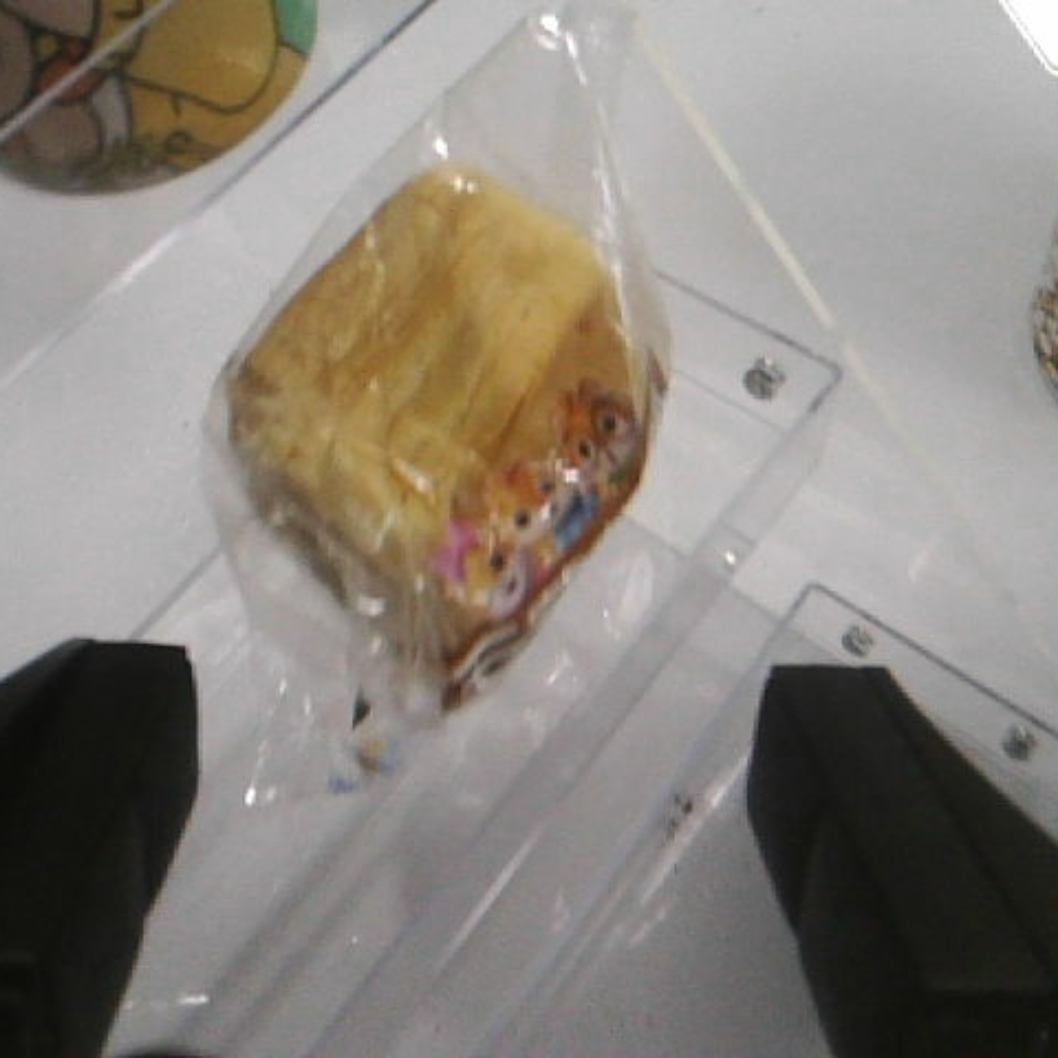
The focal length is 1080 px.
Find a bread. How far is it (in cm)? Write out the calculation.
Position in the image: (437, 406)
Opposite edges: (316, 561), (604, 266)
Apparent span = √((604 − 316)² + (561 − 266)²) = 412 px
Real span ≈ 6.5 cm
Distance from the camera = focal length × real span / apparent span = 1080 × 6.5 / 412 = 17.0 cm
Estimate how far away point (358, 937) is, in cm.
29.7
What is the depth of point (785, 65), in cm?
44.0
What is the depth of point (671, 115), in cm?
43.9
